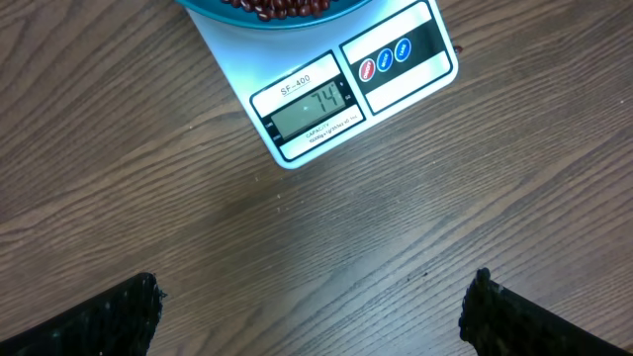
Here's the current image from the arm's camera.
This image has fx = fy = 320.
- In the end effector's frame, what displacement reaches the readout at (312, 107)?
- 0.2 inches left, then 0.6 inches up, then 6.4 inches forward
